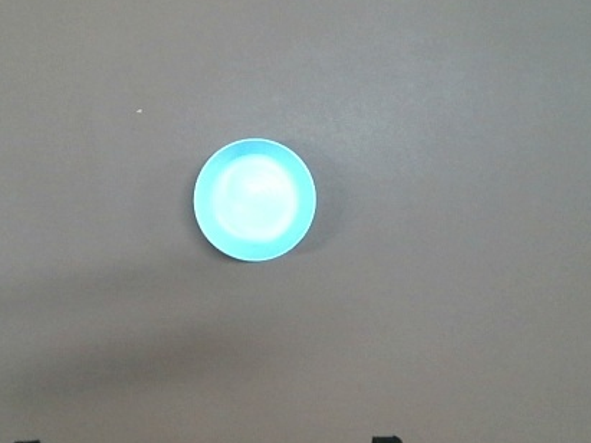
Prompt: I'd like to know the width of the blue bowl. Give it in millimetres.
Response: Roughly 123 mm.

Prompt: what depth is the blue bowl at
Give it in millimetres.
Response: Looks like 583 mm.

